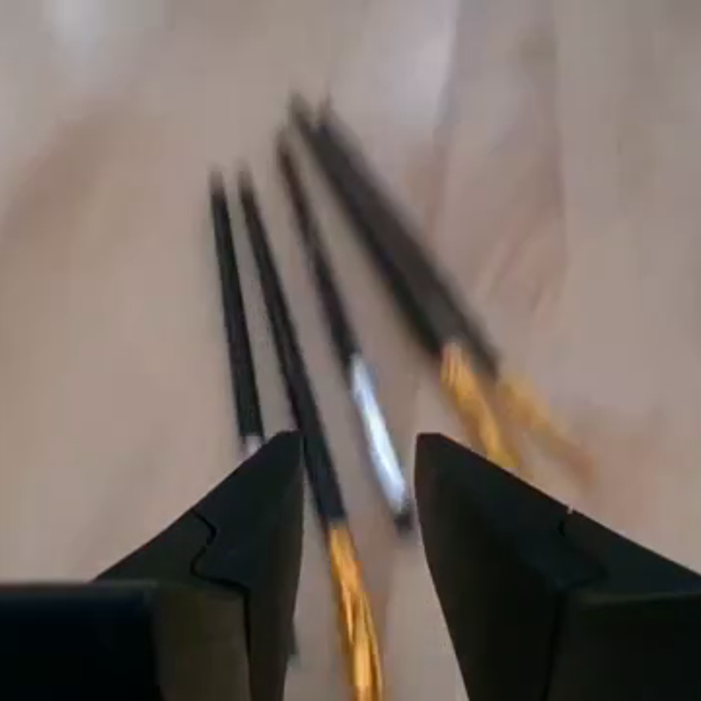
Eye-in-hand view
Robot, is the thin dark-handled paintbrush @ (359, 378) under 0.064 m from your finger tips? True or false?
false
